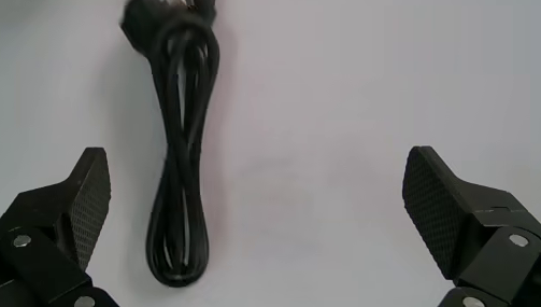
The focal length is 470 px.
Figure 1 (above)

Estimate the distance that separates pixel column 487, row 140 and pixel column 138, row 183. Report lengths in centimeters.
Somewhere around 23.1 cm.
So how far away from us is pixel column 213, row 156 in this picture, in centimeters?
32.0 cm or so.
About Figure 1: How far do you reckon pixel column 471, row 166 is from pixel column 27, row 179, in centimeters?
Close to 32.0 cm.
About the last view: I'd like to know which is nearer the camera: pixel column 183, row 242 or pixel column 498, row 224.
That's pixel column 498, row 224.
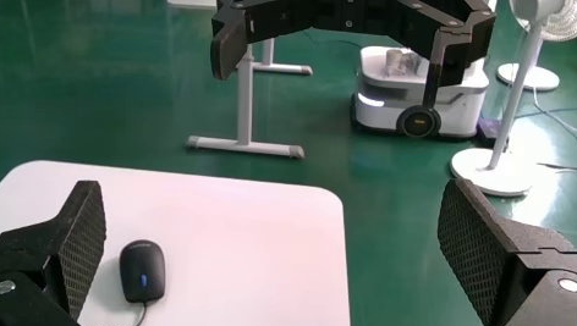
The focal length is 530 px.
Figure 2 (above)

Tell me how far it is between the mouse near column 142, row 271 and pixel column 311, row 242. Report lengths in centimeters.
Straight line: 25.9 cm.
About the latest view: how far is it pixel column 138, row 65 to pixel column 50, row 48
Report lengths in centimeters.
Looks like 62.6 cm.
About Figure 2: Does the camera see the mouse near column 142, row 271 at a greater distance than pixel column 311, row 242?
No
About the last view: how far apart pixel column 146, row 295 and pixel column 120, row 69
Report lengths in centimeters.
264.3 cm or so.
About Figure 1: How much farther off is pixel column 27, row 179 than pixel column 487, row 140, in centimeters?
Pixel column 27, row 179 is farther by 7.7 cm.
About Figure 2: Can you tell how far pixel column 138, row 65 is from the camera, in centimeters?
Estimated at 309.6 cm.
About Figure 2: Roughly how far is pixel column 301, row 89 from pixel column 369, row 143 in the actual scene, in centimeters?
roughly 61.2 cm
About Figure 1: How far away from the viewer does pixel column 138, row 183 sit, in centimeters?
Its depth is about 33.7 cm.
